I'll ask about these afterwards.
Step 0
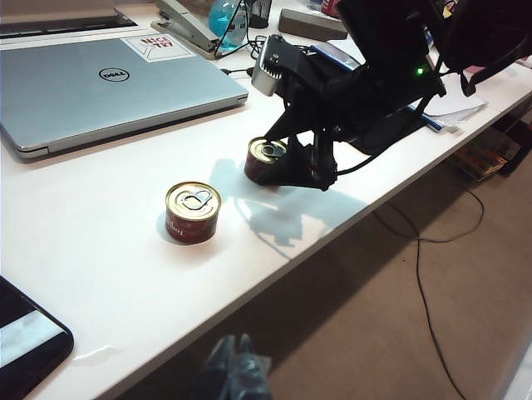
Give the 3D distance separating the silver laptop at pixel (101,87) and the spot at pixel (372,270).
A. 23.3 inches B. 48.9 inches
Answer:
B.
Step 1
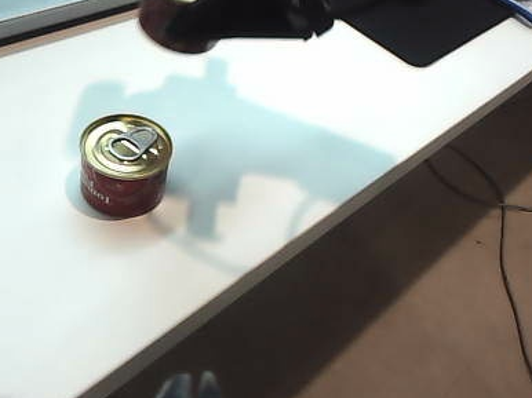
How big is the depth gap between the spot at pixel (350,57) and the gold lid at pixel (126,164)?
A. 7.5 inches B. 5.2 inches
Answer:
A.
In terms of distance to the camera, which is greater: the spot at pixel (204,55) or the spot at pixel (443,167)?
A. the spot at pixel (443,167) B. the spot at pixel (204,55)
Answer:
A.
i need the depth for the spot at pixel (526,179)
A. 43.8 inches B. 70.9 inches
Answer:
B.
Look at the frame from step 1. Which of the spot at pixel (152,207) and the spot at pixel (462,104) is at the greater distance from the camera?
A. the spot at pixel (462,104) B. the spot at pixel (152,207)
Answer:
A.
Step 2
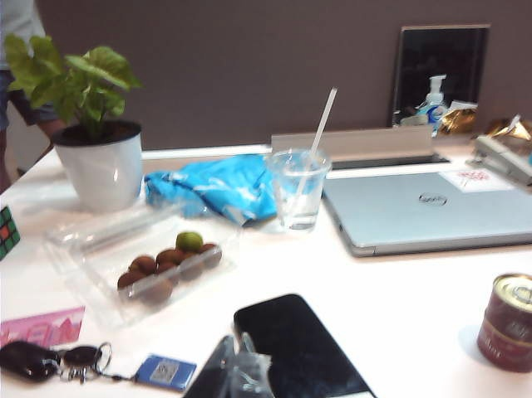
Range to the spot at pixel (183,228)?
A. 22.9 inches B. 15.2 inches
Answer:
A.
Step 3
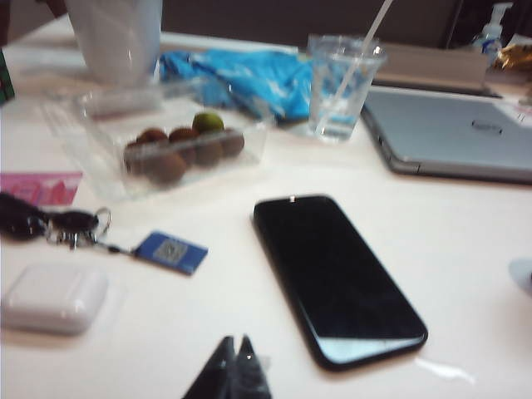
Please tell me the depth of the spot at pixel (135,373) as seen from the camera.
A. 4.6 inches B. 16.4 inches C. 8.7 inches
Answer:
C.
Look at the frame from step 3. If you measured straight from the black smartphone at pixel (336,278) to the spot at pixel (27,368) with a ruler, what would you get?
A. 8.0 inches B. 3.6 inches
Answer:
A.
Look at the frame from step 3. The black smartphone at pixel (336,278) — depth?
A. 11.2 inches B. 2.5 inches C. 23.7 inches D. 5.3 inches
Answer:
A.
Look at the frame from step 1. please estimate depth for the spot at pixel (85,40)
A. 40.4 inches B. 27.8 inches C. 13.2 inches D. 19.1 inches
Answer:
D.
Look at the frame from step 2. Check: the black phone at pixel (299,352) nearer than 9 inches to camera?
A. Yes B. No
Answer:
B.
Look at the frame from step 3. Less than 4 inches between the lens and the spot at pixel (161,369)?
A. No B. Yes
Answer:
A.
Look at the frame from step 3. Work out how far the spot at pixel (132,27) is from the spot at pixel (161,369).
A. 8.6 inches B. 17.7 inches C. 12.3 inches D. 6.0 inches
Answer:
B.
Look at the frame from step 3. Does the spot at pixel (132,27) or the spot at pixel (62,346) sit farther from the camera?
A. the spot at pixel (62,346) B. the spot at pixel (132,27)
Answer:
B.
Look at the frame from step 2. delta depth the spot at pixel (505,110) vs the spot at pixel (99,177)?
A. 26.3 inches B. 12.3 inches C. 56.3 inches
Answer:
B.
